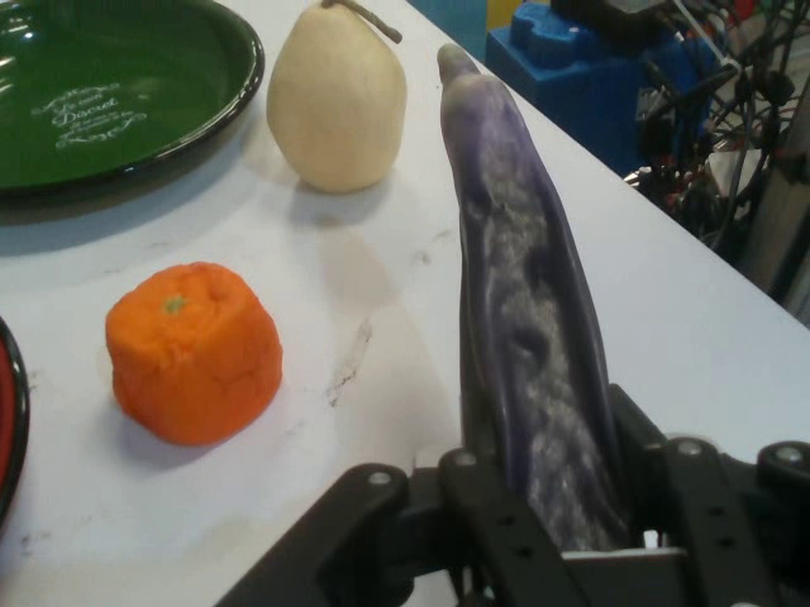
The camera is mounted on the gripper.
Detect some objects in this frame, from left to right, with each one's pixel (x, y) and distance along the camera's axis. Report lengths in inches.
1. red plate: [14, 390], 10.7 in
2. green plate: [93, 91], 19.0 in
3. pale yellow pear: [337, 94], 14.2 in
4. blue plastic box: [560, 66], 39.4 in

